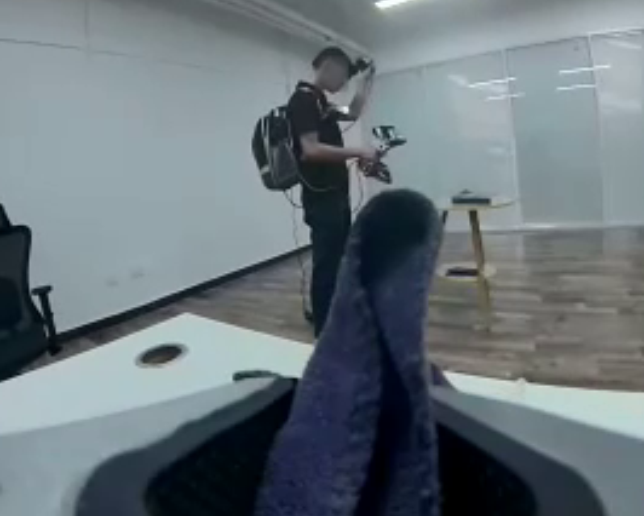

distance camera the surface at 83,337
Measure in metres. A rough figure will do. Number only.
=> 2.3
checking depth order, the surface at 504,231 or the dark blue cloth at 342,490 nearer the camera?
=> dark blue cloth at 342,490
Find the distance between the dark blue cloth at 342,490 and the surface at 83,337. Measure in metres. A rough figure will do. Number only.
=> 2.8
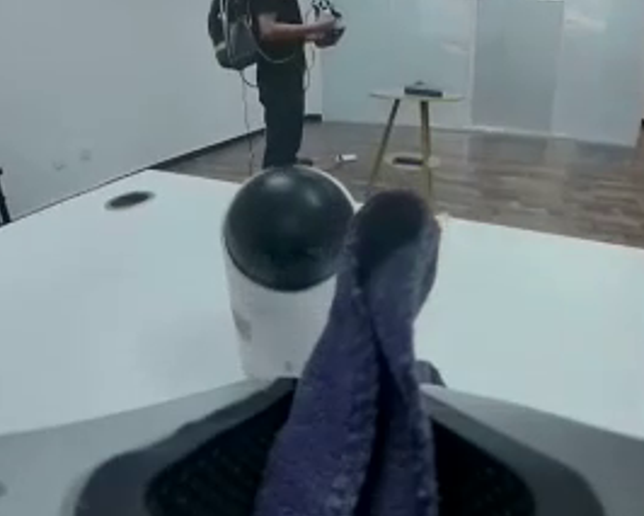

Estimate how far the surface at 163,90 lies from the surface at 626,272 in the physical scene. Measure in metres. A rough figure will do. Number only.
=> 3.4
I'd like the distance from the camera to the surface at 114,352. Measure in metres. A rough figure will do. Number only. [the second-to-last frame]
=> 0.5
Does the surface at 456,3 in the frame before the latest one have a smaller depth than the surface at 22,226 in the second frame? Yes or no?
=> No
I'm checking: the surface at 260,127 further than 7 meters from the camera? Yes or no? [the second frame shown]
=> No
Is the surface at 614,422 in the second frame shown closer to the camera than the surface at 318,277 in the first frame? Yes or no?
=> Yes
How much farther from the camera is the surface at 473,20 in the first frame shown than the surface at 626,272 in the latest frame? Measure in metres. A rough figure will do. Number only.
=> 3.4
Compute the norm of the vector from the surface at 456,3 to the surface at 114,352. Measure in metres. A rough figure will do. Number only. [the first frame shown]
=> 4.9
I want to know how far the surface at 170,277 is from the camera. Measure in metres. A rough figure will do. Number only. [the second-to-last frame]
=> 2.9
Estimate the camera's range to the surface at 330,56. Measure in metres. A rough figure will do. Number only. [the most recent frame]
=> 4.3
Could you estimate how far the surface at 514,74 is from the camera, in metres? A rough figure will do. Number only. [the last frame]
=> 3.5
